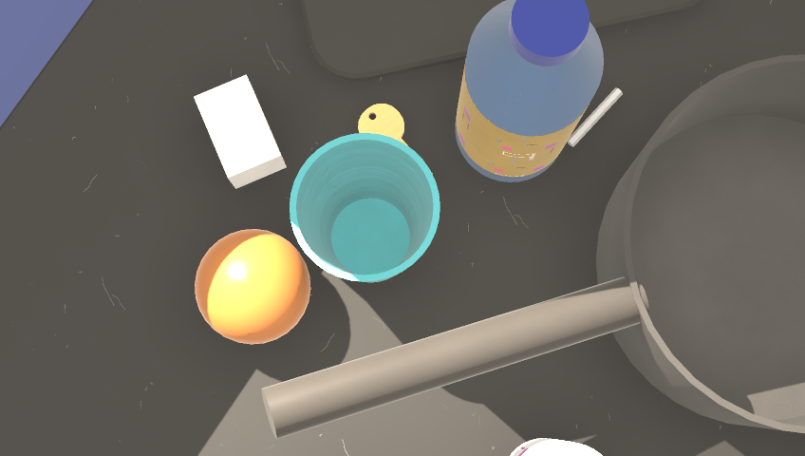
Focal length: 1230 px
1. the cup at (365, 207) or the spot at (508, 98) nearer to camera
the spot at (508, 98)
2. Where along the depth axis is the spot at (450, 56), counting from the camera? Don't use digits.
six hundred forty-six millimetres
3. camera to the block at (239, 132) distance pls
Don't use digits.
six hundred seventeen millimetres
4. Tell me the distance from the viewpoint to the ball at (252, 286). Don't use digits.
five hundred eighty millimetres
